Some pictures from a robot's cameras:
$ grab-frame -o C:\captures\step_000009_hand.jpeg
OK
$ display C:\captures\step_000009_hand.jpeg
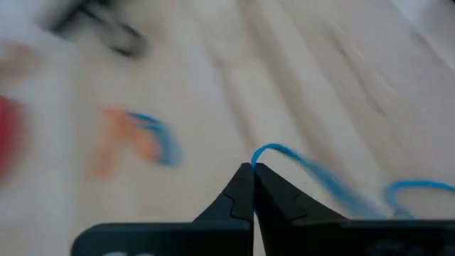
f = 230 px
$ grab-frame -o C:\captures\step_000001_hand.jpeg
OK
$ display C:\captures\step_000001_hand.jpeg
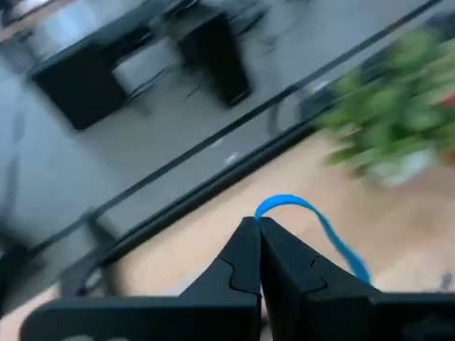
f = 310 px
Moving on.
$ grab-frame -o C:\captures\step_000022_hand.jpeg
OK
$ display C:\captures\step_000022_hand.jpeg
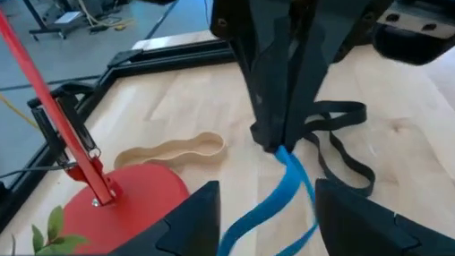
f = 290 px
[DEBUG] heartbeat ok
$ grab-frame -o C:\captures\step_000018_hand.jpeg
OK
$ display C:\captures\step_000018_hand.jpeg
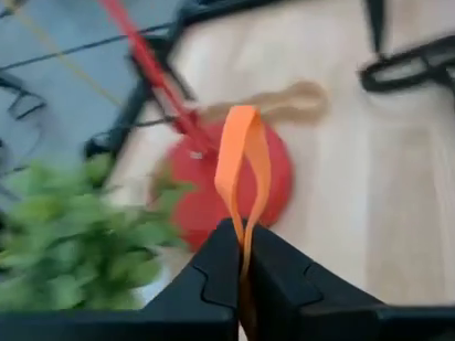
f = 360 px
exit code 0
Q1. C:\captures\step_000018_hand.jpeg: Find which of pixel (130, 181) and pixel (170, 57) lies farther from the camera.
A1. pixel (170, 57)

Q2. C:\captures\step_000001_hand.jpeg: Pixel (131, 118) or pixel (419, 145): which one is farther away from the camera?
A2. pixel (131, 118)

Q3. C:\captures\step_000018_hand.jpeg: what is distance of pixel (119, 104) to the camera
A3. 225.9 centimetres

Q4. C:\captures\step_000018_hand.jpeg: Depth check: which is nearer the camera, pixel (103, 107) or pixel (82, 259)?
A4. pixel (82, 259)

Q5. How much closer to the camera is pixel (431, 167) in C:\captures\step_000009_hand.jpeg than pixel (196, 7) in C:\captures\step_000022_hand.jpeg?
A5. 358.5 centimetres

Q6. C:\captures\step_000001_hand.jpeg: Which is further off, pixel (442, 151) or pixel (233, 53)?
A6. pixel (233, 53)

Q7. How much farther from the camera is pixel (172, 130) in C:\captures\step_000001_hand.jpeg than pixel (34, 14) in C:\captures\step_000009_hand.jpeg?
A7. 164.4 centimetres

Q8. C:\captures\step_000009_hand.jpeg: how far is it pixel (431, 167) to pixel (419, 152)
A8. 1.3 centimetres

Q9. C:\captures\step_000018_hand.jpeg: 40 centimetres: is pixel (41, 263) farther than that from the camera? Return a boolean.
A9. false

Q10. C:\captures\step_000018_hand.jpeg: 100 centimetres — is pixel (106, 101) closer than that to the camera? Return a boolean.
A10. false

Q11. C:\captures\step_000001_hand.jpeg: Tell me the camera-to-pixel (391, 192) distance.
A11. 36.9 centimetres

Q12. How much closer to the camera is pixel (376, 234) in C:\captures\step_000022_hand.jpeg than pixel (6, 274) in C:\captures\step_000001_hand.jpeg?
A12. 141.0 centimetres

